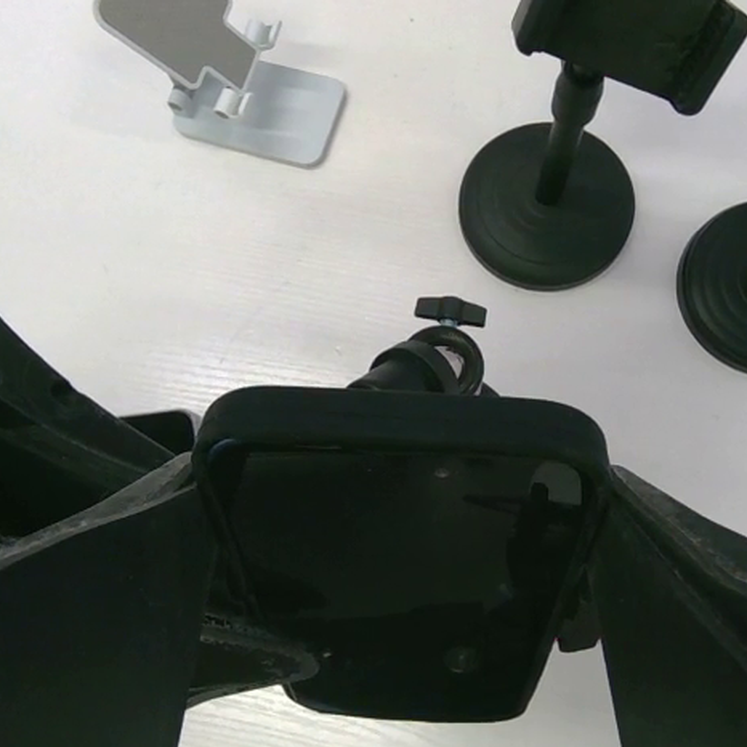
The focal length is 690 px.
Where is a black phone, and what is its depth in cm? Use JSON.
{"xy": [406, 505], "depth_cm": 12.3}
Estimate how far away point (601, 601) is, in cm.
11.9
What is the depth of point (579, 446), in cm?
11.3
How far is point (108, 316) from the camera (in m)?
0.46
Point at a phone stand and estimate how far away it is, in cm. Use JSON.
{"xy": [270, 121], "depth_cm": 47.2}
